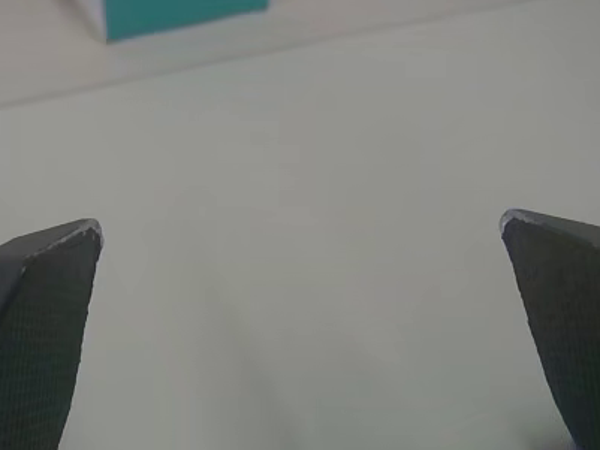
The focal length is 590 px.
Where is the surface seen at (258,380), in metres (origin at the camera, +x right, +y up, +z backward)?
(-0.013, -0.045, -0.175)

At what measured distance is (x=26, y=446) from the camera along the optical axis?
7.0cm

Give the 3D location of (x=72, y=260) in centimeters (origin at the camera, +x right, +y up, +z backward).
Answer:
(-3.5, -0.5, -8.8)

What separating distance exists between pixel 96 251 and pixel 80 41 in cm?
21.4

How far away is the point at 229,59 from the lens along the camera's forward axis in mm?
282

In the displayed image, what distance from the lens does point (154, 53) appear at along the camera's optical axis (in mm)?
280

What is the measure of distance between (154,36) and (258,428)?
0.20 meters

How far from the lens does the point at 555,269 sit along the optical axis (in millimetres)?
90

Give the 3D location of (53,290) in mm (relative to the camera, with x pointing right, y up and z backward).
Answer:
(-33, -9, -78)

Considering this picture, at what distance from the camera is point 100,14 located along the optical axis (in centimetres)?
26.0

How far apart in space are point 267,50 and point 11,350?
0.814ft

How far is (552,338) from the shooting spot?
9.2 centimetres

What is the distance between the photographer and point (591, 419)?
8.2 centimetres

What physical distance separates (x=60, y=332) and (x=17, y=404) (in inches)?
0.61

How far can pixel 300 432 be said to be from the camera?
170mm

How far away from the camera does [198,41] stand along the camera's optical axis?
0.951 feet
